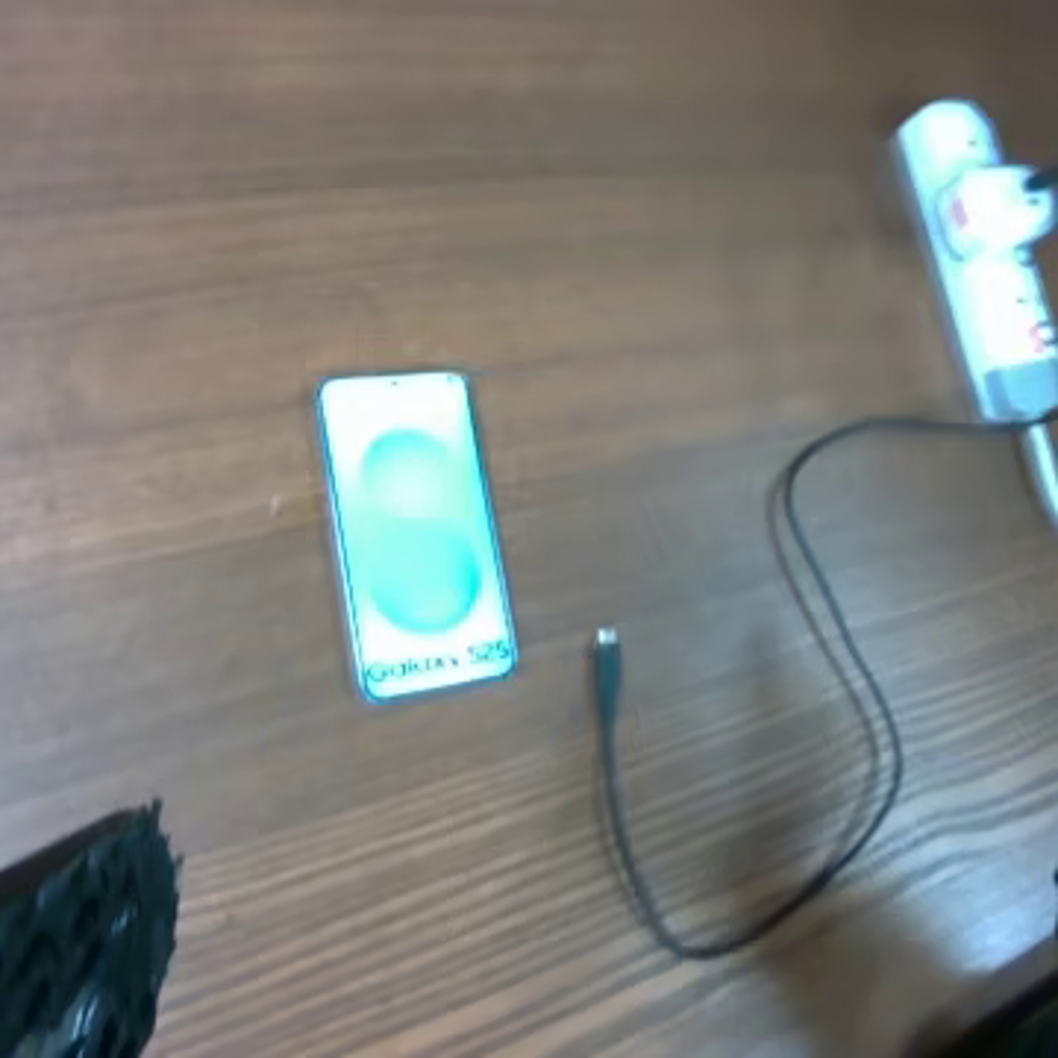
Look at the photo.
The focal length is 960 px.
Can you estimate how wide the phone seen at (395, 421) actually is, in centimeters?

Somewhere near 7.3 centimeters.

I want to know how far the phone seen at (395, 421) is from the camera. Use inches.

Its depth is about 17.1 inches.

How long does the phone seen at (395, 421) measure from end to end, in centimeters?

About 14.5 centimeters.

